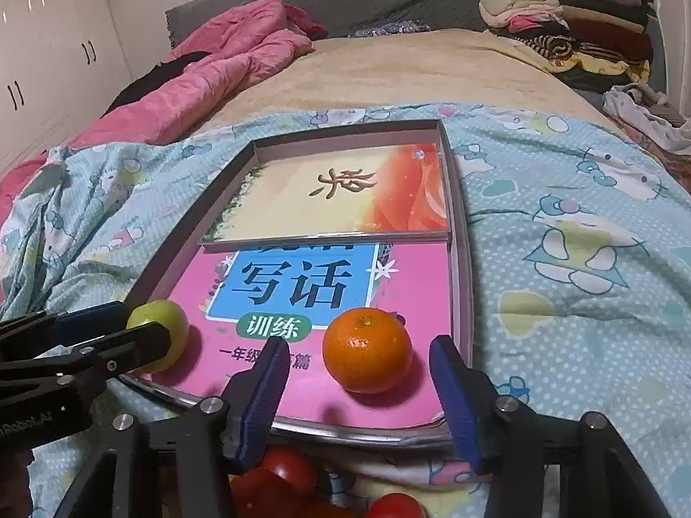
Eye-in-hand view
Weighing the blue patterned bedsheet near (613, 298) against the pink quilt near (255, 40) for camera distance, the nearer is the blue patterned bedsheet.
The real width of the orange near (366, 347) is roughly 4 centimeters.
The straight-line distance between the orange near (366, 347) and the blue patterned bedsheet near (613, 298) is 15 centimeters.
